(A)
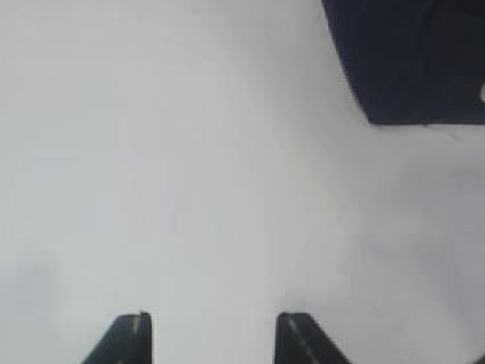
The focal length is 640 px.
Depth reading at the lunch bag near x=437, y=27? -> 34.6cm
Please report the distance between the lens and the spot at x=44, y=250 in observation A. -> 34.0cm
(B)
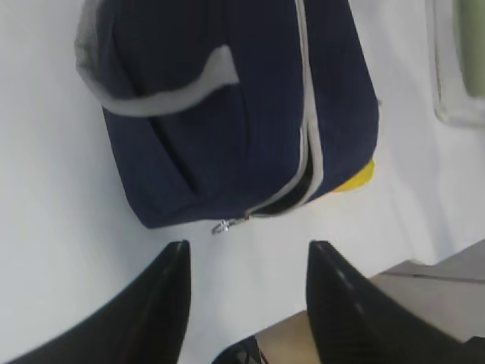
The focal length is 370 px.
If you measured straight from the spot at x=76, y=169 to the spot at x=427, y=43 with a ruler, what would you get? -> 50.6cm
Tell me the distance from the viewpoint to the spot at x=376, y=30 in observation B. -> 49.6cm
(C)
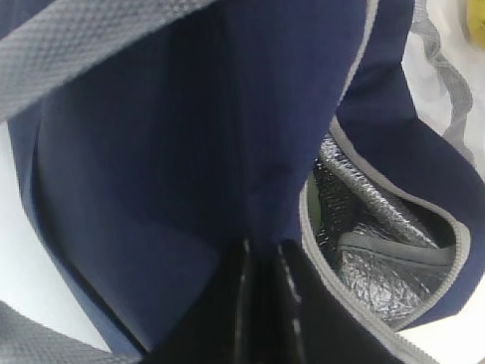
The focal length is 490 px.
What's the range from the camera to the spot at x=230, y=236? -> 11.7cm
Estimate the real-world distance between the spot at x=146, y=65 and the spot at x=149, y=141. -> 1.9cm
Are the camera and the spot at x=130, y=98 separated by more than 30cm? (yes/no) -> no
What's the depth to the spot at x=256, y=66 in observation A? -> 45.5cm
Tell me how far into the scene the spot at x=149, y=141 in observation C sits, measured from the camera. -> 12.1cm
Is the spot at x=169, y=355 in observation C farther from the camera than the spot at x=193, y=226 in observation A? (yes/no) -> no
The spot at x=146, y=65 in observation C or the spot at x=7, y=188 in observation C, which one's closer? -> the spot at x=146, y=65 in observation C
